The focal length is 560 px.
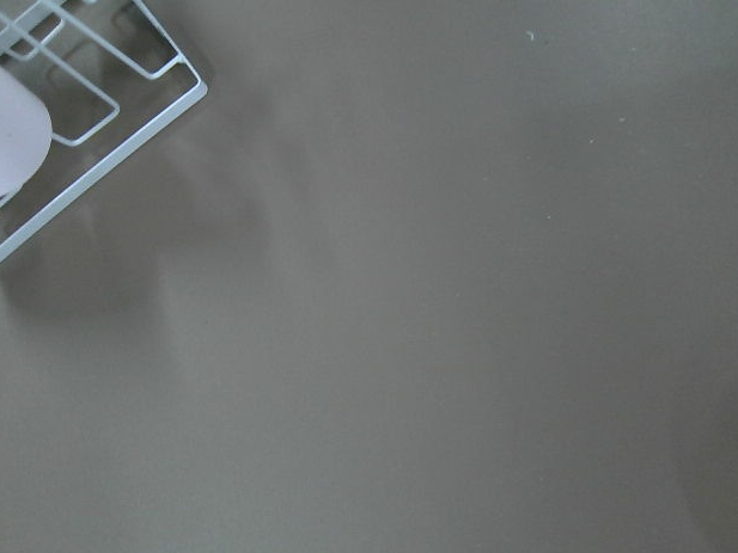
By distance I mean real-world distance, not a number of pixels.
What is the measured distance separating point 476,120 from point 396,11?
0.324 feet

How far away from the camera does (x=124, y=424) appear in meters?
0.382

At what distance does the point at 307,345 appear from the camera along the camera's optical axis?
37.8 centimetres

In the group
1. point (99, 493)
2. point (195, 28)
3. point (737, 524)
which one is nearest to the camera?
point (737, 524)

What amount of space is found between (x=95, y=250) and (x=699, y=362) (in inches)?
16.40

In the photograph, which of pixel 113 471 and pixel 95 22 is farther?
pixel 95 22

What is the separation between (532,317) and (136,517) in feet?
0.981

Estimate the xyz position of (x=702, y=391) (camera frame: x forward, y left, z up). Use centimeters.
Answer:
(35.5, -21.4, -7.4)

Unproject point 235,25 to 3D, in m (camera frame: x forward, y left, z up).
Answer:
(0.406, 0.097, 0.183)

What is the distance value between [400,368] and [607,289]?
0.146m

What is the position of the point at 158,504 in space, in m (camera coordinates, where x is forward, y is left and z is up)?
(0.375, 0.142, -0.155)

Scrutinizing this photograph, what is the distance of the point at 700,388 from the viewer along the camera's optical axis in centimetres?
35.5

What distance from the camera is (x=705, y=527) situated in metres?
0.346

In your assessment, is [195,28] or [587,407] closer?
[587,407]

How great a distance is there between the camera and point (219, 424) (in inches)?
14.85

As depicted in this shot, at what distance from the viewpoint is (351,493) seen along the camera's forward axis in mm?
366

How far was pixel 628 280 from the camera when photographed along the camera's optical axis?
0.366m

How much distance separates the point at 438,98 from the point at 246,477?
0.290 m

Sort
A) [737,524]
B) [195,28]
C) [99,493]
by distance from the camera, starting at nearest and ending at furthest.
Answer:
[737,524]
[99,493]
[195,28]

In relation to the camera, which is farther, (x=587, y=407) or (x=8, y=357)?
(x=8, y=357)

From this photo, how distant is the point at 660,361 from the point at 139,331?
13.80 inches

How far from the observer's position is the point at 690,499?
0.348m

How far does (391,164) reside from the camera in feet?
1.269
